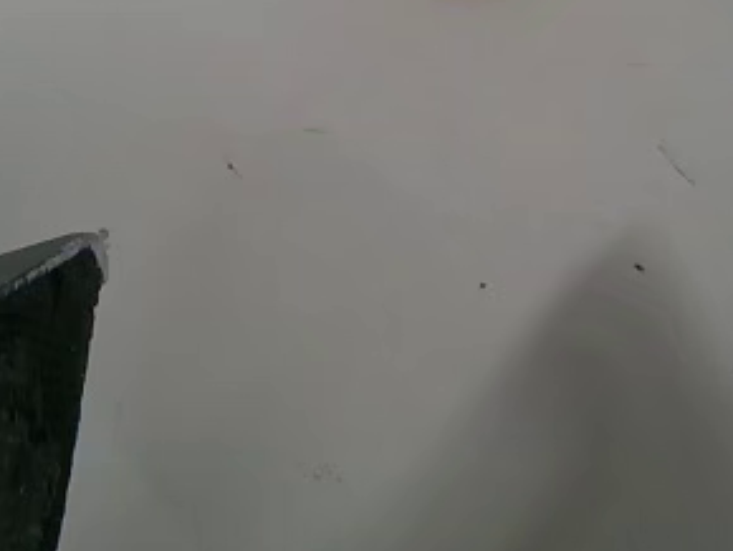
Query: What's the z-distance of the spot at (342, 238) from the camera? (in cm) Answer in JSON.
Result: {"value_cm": 12.2}
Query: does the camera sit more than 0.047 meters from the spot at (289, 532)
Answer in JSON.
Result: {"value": true}
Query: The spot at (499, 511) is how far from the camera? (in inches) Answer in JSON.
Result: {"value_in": 4.2}
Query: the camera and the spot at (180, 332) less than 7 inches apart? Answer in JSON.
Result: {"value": true}
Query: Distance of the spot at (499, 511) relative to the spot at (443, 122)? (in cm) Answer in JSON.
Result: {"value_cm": 5.3}
